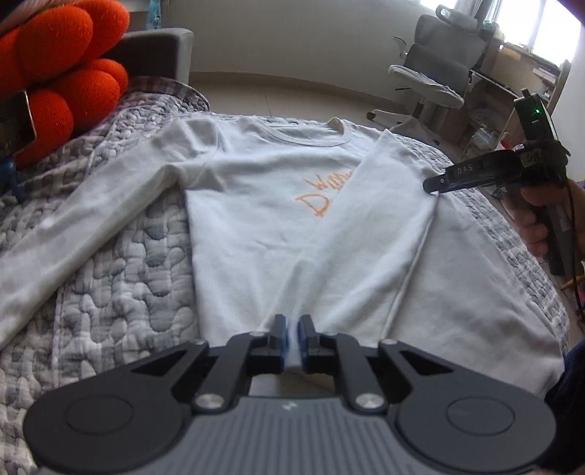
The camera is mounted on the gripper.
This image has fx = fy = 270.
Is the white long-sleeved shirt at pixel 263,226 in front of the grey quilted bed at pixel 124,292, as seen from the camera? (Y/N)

N.

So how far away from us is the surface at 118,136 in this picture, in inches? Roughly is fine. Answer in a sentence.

From where the picture was taken, the surface at 118,136 is about 12 inches away.

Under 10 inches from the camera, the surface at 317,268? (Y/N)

Y.

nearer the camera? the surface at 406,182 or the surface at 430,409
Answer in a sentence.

Between the surface at 406,182 and the surface at 430,409, the one that comes first in depth is the surface at 430,409.

